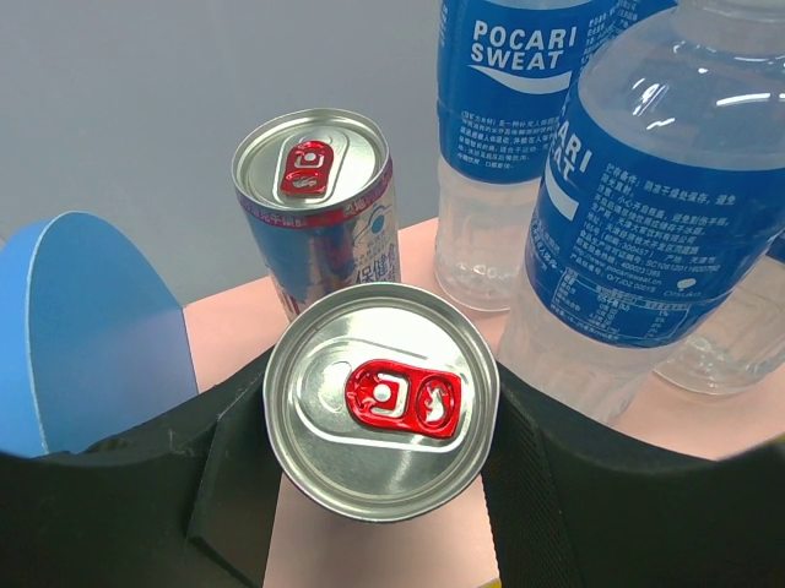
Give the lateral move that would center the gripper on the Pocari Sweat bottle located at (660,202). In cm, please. 6.4 centimeters right to line up with the Pocari Sweat bottle located at (660,202).
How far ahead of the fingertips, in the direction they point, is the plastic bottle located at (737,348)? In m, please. The plastic bottle located at (737,348): 0.034 meters.
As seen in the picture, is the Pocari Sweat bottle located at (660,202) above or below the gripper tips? The Pocari Sweat bottle located at (660,202) appears above the gripper tips in the picture.
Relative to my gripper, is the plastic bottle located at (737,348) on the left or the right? Hmm, right.
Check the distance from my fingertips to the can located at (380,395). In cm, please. Close to 4.5 centimeters.
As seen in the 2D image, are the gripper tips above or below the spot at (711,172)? The gripper tips appear below the spot at (711,172) in the 2D image.
